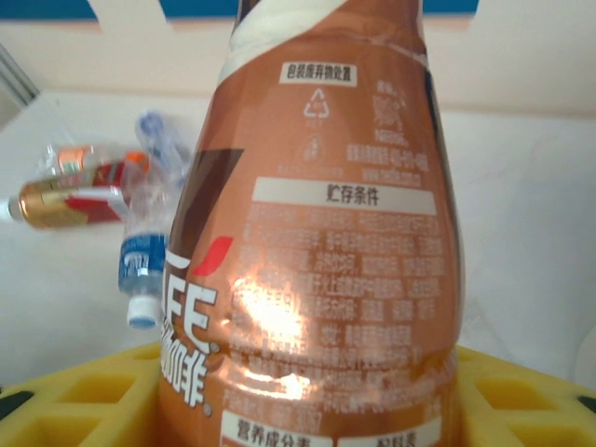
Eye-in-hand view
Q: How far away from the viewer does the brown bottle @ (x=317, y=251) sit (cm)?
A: 5.6
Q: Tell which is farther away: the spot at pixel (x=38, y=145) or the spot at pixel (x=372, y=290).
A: spot at pixel (x=38, y=145)
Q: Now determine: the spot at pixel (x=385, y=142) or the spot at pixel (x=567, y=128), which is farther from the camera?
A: spot at pixel (x=567, y=128)
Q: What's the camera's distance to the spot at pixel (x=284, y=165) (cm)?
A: 6.0
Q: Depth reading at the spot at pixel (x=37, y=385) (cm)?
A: 6.6
